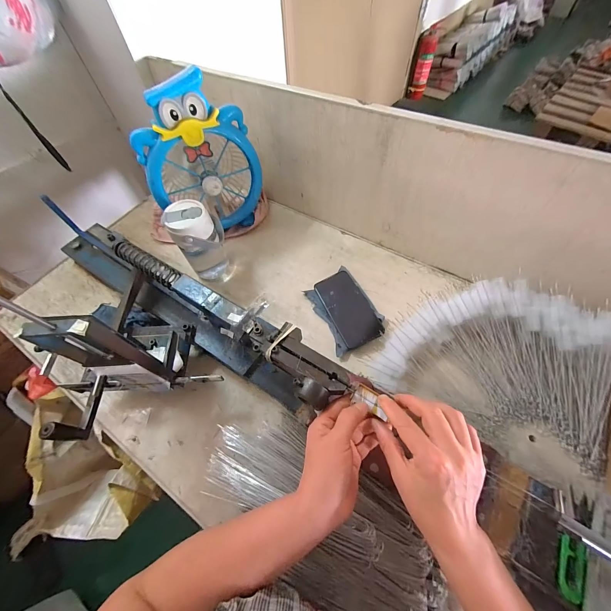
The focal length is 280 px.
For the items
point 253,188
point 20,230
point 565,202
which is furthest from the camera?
point 20,230

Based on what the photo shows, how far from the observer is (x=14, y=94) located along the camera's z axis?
66.7 centimetres

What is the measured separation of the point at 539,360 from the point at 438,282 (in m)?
0.21

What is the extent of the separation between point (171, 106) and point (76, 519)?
0.75 m

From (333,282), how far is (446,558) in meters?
0.43

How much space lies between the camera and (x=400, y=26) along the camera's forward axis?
1927 millimetres

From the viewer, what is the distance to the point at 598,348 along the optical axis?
431mm

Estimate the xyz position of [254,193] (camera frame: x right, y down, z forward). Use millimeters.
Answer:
(-118, -262, 644)

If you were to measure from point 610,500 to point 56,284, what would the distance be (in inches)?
40.62

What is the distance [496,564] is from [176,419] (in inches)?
17.95

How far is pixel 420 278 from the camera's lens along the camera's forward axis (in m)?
0.59

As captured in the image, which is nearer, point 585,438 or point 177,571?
point 177,571

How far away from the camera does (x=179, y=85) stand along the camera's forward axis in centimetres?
45.0

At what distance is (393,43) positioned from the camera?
1.99m

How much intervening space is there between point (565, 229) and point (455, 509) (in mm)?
434

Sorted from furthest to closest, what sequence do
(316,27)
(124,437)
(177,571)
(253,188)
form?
(316,27)
(253,188)
(124,437)
(177,571)

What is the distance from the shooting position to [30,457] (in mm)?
469

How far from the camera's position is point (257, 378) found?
458 mm

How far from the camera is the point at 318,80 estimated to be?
4.729ft

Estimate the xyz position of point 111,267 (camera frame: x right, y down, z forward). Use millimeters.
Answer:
(-440, -87, 623)

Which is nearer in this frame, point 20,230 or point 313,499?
point 313,499

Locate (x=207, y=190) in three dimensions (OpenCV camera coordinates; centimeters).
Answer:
(-20.3, -23.8, 57.2)
